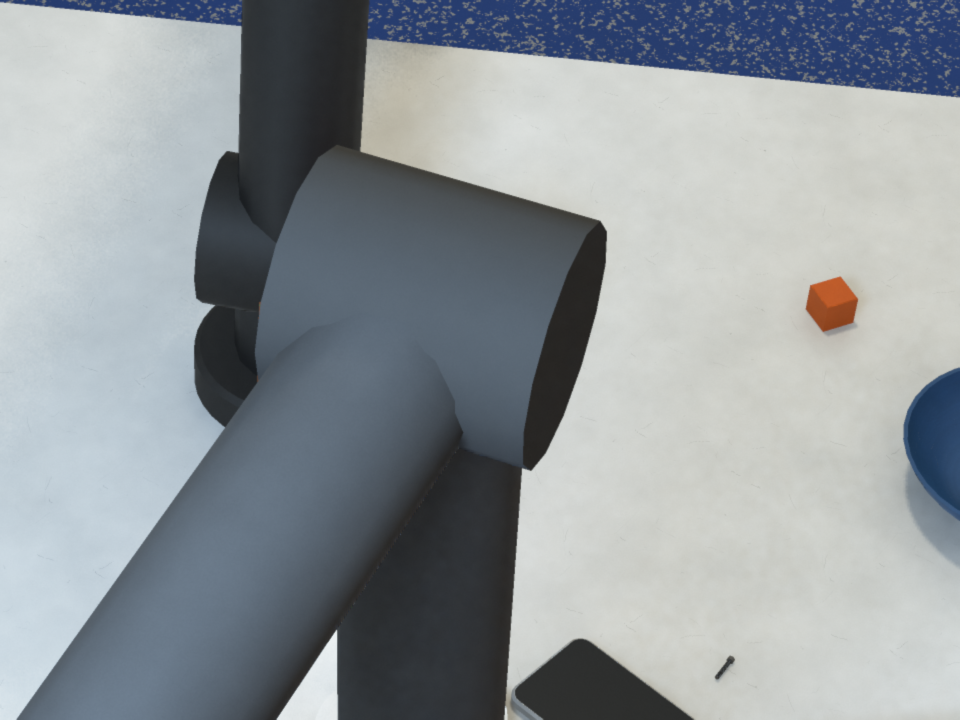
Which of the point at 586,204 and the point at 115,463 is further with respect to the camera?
the point at 586,204

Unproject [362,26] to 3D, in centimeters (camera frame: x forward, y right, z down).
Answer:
(186.9, -7.2, -20.4)

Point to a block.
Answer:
(831, 304)

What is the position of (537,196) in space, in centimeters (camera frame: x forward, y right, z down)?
(224.5, 4.2, -12.0)

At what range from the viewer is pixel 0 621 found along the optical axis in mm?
1934

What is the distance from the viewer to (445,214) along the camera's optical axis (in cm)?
113.0

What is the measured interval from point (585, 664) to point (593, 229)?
82.7cm

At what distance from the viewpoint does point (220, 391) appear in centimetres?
204.1

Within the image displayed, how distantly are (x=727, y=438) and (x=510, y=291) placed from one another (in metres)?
0.990

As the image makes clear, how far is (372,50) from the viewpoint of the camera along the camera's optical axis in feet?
7.706

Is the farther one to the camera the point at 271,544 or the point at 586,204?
the point at 586,204

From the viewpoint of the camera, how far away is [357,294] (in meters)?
1.121

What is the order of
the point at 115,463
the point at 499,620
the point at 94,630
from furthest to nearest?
1. the point at 115,463
2. the point at 499,620
3. the point at 94,630

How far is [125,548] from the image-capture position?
1.982 meters

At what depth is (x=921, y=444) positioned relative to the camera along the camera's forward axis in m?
2.063

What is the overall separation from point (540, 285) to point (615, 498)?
0.939 metres

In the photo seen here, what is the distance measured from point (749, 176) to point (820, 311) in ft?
0.526

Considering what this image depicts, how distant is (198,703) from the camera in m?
1.050
